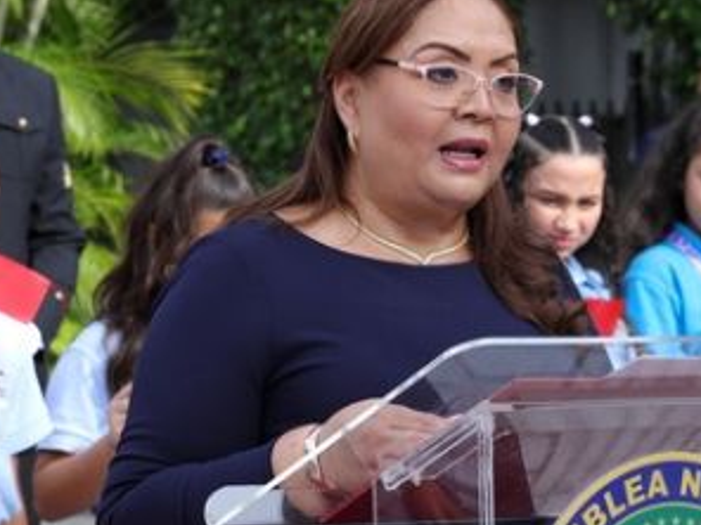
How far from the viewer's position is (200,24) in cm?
1786

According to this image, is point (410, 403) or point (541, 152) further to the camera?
point (541, 152)

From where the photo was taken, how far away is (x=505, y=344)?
9.29 feet

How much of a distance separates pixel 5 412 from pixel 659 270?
57.1 inches

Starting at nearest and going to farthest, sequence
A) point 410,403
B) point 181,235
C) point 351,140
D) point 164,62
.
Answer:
point 410,403, point 351,140, point 181,235, point 164,62

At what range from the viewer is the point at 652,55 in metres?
15.8

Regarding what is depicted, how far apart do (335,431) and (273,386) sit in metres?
0.34

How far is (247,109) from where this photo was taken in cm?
1750

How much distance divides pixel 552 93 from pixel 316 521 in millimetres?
15273

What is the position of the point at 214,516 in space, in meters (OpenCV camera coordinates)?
(-0.13, 0.25, 3.04)

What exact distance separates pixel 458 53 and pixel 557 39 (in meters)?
15.3

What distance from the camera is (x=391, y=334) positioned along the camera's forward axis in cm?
330

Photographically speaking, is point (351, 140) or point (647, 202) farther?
point (647, 202)

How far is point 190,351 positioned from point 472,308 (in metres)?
0.31

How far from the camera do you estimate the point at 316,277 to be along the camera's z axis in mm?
3320

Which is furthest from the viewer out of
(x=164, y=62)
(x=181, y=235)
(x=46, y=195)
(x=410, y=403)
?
(x=164, y=62)

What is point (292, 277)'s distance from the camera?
3.31 meters

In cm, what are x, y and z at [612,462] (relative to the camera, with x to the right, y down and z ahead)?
(25, 19, 296)

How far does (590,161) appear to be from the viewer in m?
6.22

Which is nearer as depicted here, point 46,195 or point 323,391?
point 323,391

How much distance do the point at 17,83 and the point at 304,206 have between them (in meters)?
3.45

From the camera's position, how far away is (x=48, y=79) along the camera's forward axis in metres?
6.92

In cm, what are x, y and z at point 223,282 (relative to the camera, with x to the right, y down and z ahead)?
(-13, 2, 331)
